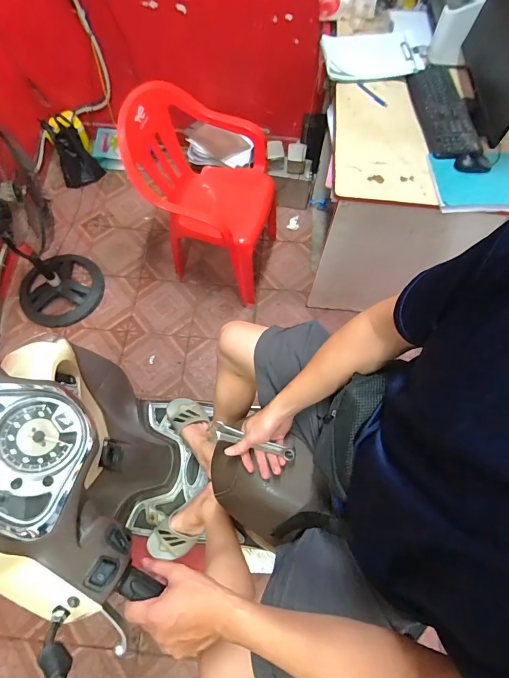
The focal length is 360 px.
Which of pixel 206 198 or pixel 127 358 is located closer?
pixel 206 198

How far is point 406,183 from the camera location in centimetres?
110.8

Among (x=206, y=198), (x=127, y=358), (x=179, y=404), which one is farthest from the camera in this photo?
(x=127, y=358)

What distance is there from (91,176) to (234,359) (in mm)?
1841

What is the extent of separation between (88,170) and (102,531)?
2128 millimetres

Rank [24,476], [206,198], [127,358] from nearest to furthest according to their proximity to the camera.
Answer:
[24,476]
[206,198]
[127,358]

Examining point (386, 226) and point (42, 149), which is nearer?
point (386, 226)

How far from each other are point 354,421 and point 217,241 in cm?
111.7

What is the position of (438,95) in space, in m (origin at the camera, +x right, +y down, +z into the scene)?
(0.635, -0.840, 1.254)

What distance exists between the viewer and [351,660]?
38.7 centimetres

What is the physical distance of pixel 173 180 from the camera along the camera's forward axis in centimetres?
141.2

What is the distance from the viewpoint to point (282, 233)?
1.915 m

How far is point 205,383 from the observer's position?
5.360 ft

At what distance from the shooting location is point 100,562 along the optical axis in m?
0.431

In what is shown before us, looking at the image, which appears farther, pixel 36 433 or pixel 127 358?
pixel 127 358

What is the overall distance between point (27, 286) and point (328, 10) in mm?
1730

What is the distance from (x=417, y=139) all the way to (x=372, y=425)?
1090mm

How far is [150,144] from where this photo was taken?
1.314 meters

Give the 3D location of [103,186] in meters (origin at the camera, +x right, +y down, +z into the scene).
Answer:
(-0.855, -0.861, 2.057)

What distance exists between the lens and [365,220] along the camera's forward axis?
1.203 meters

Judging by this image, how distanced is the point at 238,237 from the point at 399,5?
1.055 meters

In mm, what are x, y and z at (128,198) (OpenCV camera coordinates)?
(-705, -791, 2041)

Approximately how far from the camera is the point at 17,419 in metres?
0.456
